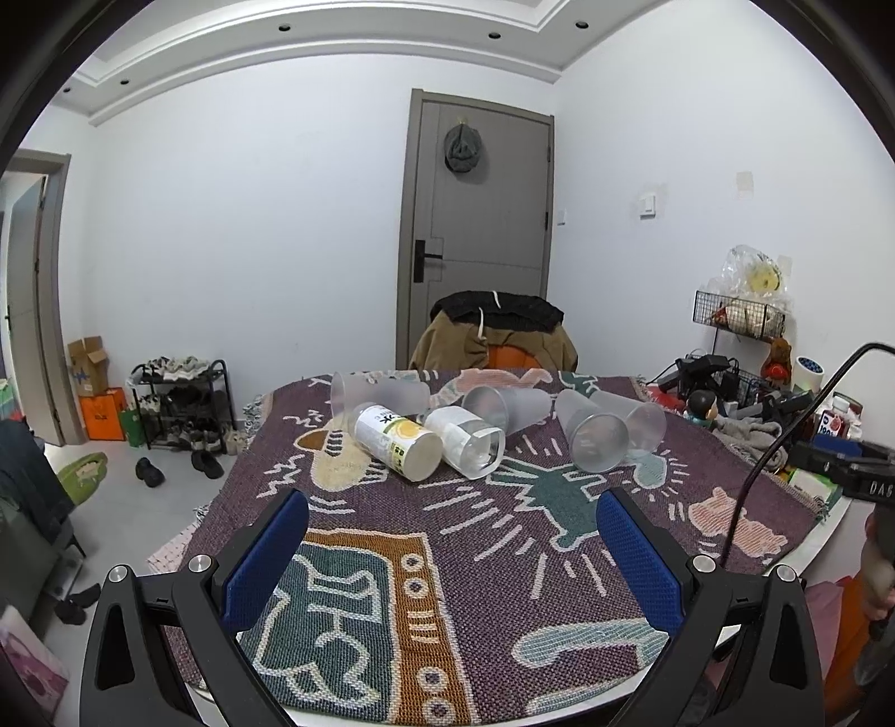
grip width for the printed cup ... 0.061 meters
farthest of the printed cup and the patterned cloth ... the printed cup
